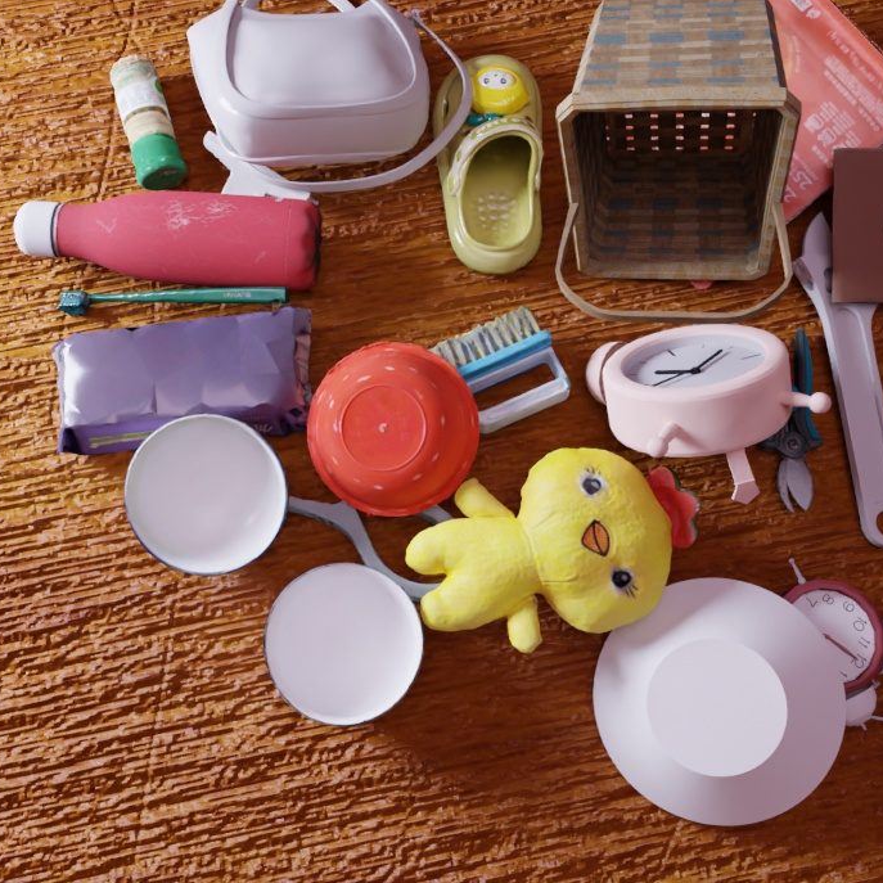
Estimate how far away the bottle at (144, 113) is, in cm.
97.3
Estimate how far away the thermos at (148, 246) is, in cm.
92.9
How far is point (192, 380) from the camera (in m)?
0.877
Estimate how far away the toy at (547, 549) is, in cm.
85.1
